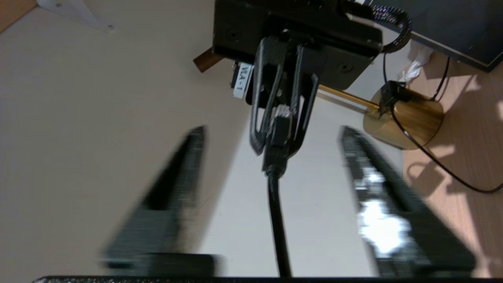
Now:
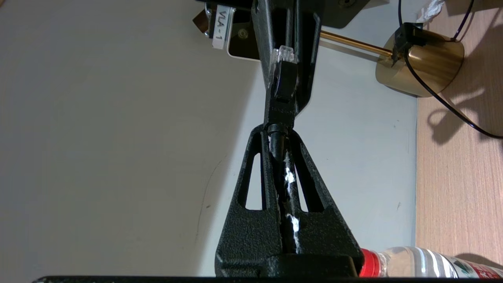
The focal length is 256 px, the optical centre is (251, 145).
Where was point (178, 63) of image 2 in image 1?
[174, 99]
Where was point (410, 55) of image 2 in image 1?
[395, 109]
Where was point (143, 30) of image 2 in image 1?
[143, 65]
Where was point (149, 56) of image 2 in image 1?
[146, 89]
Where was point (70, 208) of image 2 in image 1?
[33, 243]
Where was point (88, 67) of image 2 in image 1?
[82, 95]
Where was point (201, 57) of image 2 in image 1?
[197, 95]
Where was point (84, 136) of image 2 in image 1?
[65, 164]
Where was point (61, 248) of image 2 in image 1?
out of view
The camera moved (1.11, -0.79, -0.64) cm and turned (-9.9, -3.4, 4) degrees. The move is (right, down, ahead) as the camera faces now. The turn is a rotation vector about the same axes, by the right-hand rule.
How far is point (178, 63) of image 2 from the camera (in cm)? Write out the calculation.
Same point in image 1: (174, 99)
Lens distortion: small
Without the rotation = (174, 99) rotated by (9.9, 3.4, -4) degrees = (183, 58)
Parallax in x = 183 - 178 = 5 px, too small to triangulate
Depth ≈ 51.7 cm
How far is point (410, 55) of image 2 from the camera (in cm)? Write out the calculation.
Same point in image 1: (395, 109)
Lens distortion: small
Without the rotation = (395, 109) rotated by (9.9, 3.4, -4) degrees = (418, 48)
Parallax in x = 418 - 410 = 8 px, too small to triangulate
Depth ≈ 47.2 cm
